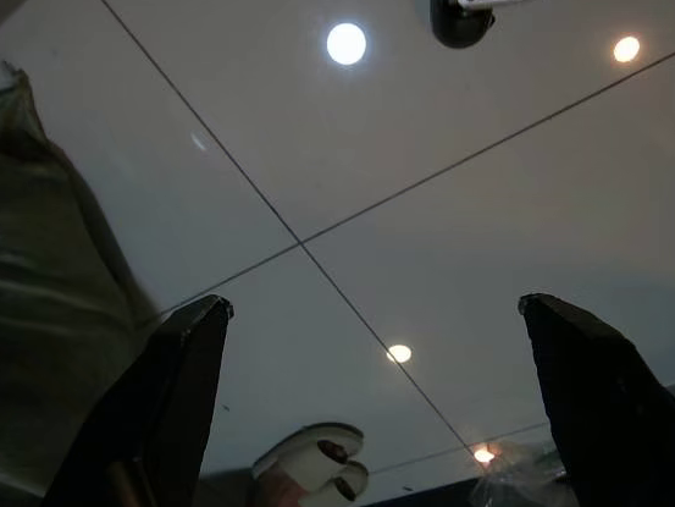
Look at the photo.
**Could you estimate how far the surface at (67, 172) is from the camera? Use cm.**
63.7 cm

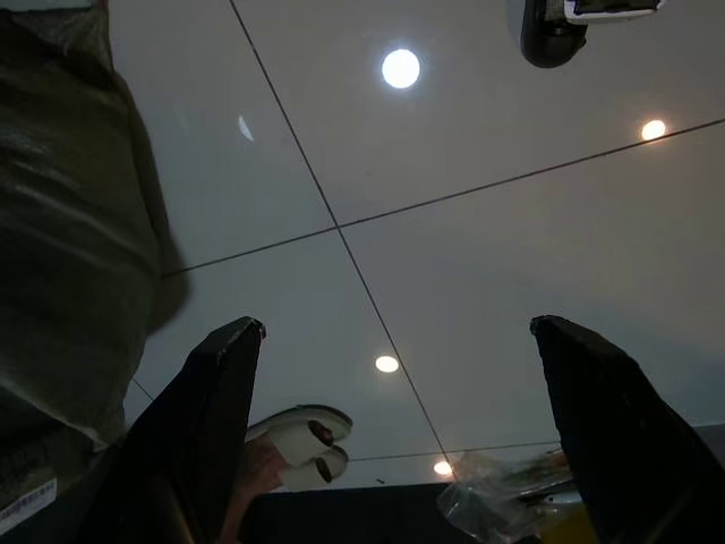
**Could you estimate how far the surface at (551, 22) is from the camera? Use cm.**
43.5 cm

